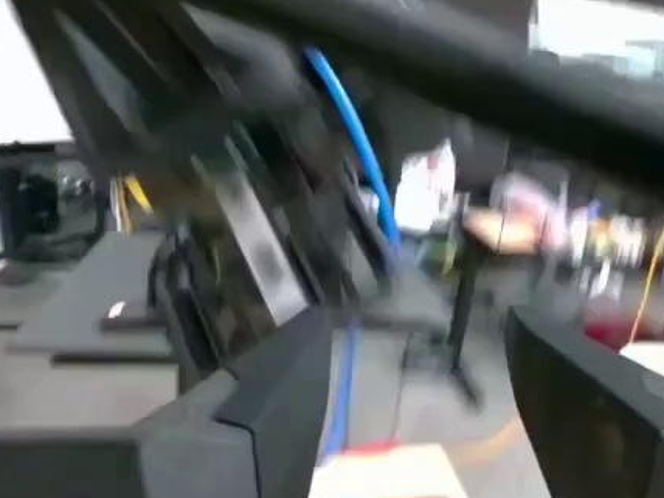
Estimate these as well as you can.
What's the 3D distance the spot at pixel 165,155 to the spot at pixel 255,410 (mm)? About 82 mm.
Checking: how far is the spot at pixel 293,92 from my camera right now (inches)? About 5 in.
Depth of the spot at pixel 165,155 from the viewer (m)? About 0.13 m.
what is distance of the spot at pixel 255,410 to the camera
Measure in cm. About 6 cm.
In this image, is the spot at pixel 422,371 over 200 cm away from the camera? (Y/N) Y.
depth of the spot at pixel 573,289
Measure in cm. About 349 cm.
